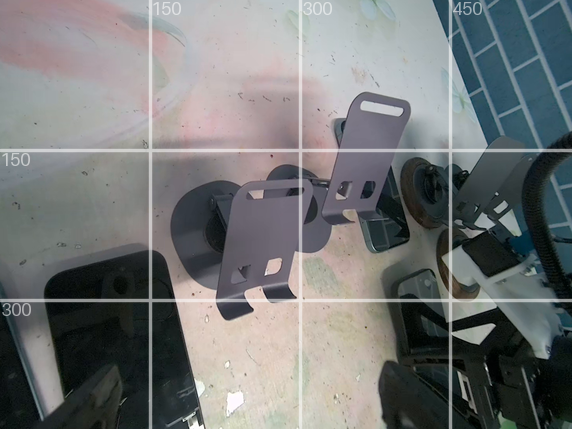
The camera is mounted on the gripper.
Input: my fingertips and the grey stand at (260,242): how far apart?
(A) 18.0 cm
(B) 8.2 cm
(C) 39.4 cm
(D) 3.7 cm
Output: (B) 8.2 cm
